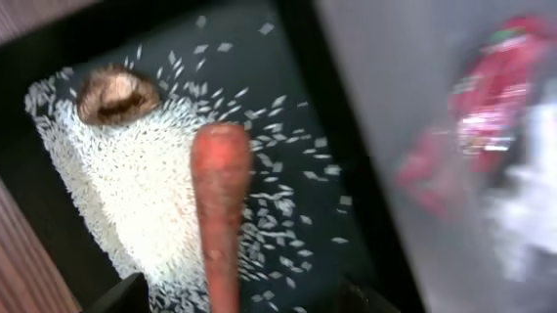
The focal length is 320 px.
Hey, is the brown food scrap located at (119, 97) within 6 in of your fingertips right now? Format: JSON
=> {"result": true}
